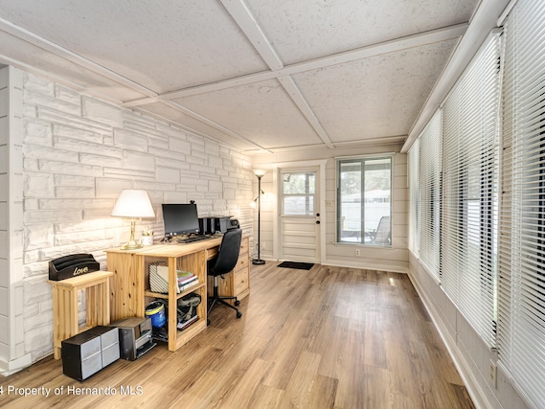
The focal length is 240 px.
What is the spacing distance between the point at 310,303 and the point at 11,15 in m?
3.41

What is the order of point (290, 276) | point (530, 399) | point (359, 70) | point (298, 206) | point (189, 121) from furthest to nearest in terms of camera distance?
point (298, 206), point (290, 276), point (189, 121), point (359, 70), point (530, 399)

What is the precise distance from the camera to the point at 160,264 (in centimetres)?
232

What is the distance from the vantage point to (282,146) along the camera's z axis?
433 cm

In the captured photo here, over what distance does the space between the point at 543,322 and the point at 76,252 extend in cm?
309

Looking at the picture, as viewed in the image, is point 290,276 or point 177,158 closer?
point 177,158

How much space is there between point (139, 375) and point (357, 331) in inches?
74.9

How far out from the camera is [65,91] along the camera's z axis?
209cm

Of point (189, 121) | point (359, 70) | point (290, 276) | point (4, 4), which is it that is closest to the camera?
point (4, 4)

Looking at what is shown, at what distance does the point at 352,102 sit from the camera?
249 cm

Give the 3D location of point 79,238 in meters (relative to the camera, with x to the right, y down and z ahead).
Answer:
(-1.76, 0.31, 2.18)

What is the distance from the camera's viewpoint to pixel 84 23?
138cm

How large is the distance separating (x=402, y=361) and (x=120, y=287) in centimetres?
253

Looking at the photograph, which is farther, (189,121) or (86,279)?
(189,121)

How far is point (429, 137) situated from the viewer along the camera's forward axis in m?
2.72

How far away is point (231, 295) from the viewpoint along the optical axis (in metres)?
3.00

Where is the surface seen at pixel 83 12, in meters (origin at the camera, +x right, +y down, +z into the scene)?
(-1.03, -1.05, 1.31)

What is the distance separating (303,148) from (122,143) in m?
3.06

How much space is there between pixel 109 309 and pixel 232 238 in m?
1.26

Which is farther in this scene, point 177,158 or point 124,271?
point 177,158

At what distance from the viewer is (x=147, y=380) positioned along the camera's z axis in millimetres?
1703

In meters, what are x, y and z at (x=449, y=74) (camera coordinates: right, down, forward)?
(1.35, -0.99, 1.79)

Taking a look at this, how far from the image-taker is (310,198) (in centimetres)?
496
